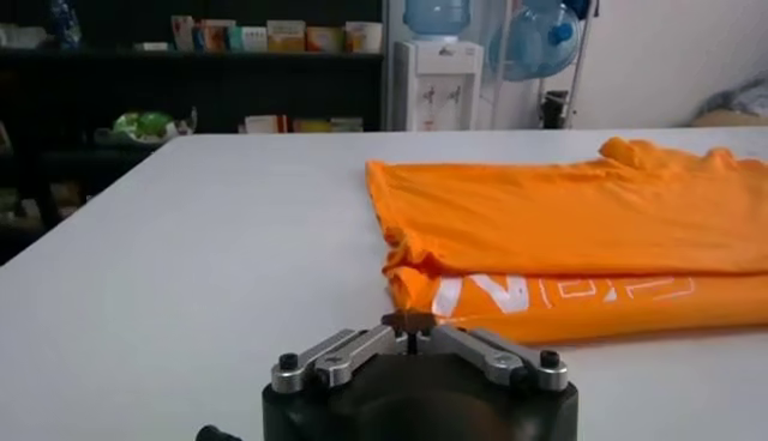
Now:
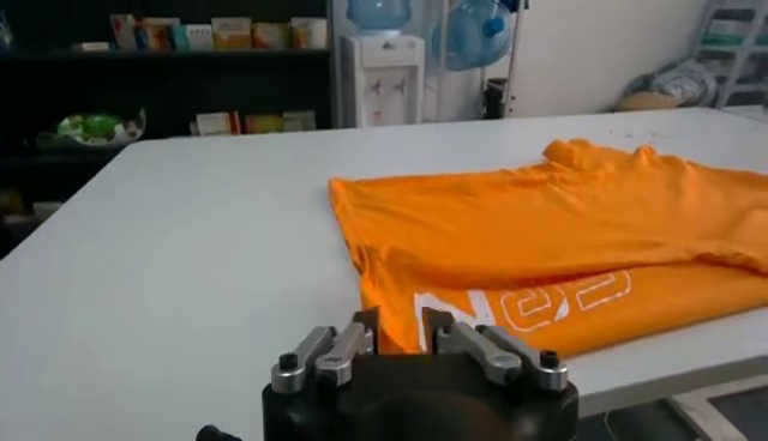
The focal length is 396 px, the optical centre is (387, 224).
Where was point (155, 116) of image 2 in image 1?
[206, 117]
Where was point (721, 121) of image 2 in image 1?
out of view
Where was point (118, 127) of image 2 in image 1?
[169, 125]
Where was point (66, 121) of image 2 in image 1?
[123, 118]
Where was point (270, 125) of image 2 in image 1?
[318, 128]
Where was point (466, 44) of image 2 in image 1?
[527, 53]
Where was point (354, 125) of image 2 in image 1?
[403, 130]
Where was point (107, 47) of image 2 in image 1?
[166, 47]
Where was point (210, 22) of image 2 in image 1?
[265, 24]
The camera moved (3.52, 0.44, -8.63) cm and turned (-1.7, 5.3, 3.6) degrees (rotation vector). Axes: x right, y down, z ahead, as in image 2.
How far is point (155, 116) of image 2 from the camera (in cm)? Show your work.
Same point in image 1: (206, 117)
Lens distortion: small
With the camera's turn undone = (206, 117) rotated by (1.7, -5.3, -3.6) degrees = (151, 112)
Shift in x = 151 - 155 = -4 px, too small to triangulate
Depth: about 176.9 cm
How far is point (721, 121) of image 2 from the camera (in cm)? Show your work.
Same point in image 1: out of view, so can't triangulate
Depth: about 79.7 cm
